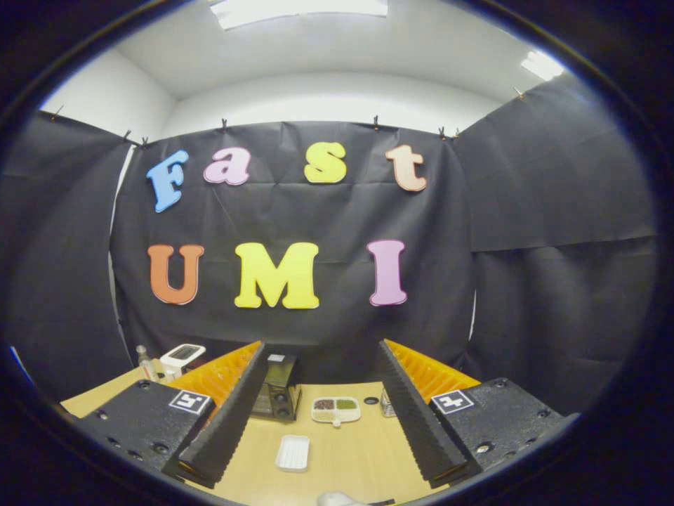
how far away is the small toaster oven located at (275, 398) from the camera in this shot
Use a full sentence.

Measured from the camera, the small toaster oven located at (275, 398) is 17.5 in away.

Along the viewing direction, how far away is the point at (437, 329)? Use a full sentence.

The distance between the lens and the point at (437, 329) is 33.9 in.

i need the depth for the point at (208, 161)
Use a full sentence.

The estimated depth of the point at (208, 161) from the camera is 35.0 in.

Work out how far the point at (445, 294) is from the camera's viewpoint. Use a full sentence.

By my estimate, the point at (445, 294) is 34.7 in from the camera.

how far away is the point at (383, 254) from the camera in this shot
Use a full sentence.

From the viewpoint of this photo, the point at (383, 254) is 35.1 in away.

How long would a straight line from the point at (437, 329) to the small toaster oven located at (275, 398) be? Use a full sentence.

The Euclidean distance from the point at (437, 329) to the small toaster oven located at (275, 398) measures 28.5 in.

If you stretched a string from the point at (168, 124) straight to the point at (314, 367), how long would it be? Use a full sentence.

The point at (314, 367) lies at a distance from the point at (168, 124) of about 71.7 in.

